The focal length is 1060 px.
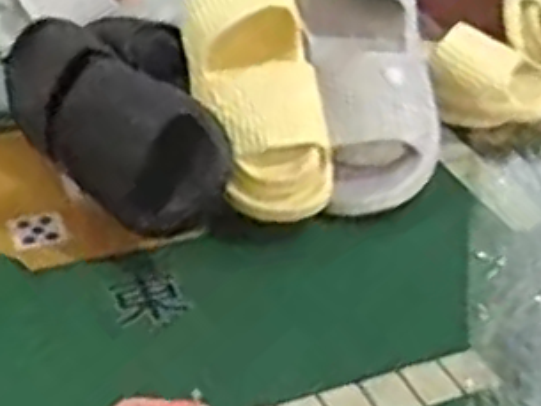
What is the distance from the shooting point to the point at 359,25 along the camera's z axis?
100.3 centimetres

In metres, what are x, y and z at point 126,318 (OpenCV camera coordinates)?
(-0.110, 0.088, 0.813)

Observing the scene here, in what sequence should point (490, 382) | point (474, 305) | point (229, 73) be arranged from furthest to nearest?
point (229, 73) → point (474, 305) → point (490, 382)

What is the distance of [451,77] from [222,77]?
0.873 feet

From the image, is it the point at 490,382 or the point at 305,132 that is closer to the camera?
the point at 490,382

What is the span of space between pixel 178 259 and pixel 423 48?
0.351 metres

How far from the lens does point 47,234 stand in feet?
2.884

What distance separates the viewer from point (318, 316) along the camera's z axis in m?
0.841

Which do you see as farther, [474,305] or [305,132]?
[305,132]

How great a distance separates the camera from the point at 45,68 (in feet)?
3.314

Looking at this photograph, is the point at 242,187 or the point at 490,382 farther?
the point at 242,187

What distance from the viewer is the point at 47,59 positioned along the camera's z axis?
1.008 m

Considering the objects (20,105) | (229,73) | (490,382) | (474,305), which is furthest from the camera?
(20,105)

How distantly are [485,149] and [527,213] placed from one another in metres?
0.102

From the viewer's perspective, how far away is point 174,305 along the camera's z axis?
0.812m

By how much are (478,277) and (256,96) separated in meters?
0.239

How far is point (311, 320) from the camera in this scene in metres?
0.841

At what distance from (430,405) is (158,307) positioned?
22.2 cm

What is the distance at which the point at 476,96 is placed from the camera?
3.402 feet

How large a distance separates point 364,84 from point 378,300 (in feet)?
0.687

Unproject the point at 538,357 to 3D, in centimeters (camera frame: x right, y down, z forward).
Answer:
(18.8, 10.8, 74.4)

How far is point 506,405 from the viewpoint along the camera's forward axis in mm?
704

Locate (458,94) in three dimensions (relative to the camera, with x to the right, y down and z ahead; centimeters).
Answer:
(18.7, -10.7, 104.9)
